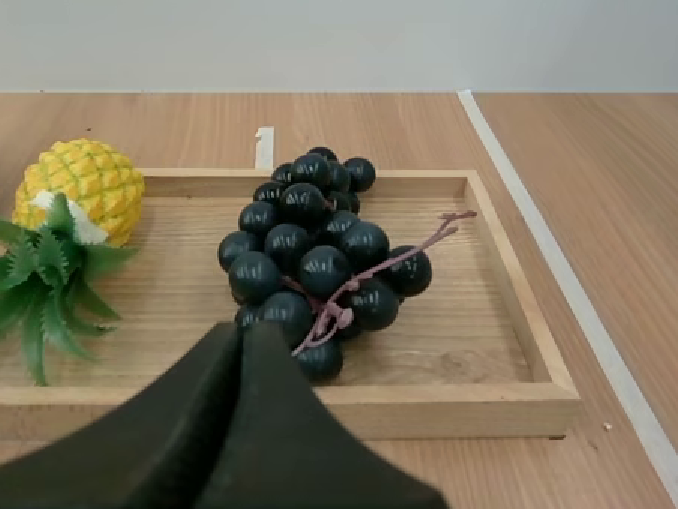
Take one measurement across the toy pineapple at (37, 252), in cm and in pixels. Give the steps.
Physical size ≈ 9.7 cm
Endpoints: (7, 335), (80, 139)
Size in pixels = sqrt((80 - 7)^2 + (335 - 139)^2) = 209 px
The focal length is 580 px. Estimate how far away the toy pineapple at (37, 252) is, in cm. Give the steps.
Depth = focal length * physical size / size in pixels = 580 * 9.7 / 209 = 26.9 cm
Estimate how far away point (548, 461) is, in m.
0.226
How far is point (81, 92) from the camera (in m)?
0.478
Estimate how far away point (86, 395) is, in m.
0.221
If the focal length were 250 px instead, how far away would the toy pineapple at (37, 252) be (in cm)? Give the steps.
Depth = focal length * physical size / size in pixels = 250 * 9.7 / 209 = 11.6 cm
